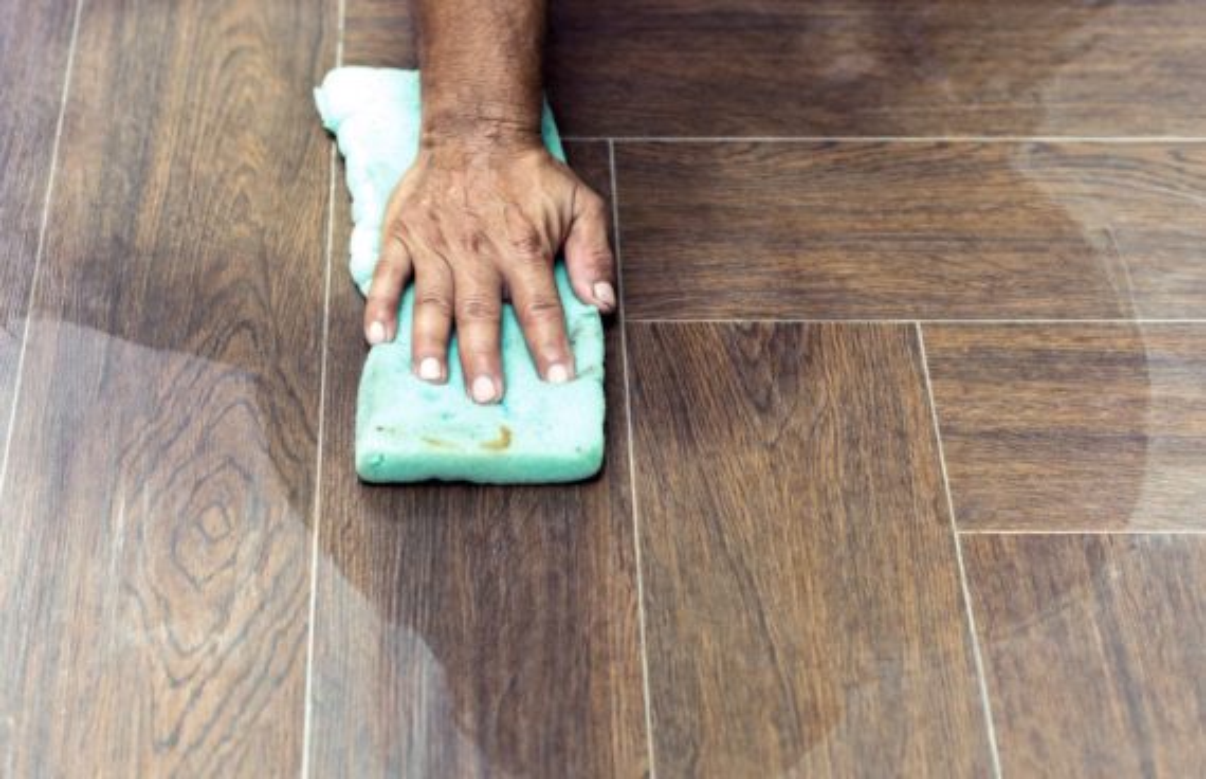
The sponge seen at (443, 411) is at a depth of 111.2 cm.
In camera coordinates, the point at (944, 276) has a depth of 121.4 cm.
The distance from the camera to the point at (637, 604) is 109.1 cm.
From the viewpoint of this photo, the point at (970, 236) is 123.3 cm away.
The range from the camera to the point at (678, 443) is 114.1 cm.
